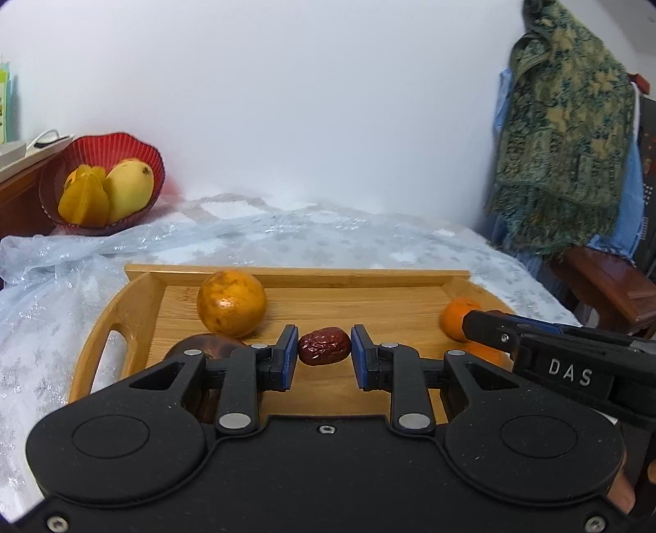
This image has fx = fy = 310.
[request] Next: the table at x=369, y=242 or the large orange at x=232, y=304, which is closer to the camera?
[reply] the large orange
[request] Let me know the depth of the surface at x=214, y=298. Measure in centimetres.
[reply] 20.9 centimetres
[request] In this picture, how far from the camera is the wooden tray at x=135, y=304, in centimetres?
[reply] 21.6 centimetres
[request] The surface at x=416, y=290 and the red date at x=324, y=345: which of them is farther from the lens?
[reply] the surface at x=416, y=290
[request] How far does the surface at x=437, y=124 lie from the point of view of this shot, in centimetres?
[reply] 59.1 centimetres
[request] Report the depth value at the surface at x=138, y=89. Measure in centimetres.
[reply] 43.4 centimetres
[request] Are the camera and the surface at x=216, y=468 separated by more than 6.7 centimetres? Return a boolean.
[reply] false
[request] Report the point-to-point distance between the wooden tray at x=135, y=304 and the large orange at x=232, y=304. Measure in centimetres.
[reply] 9.1 centimetres
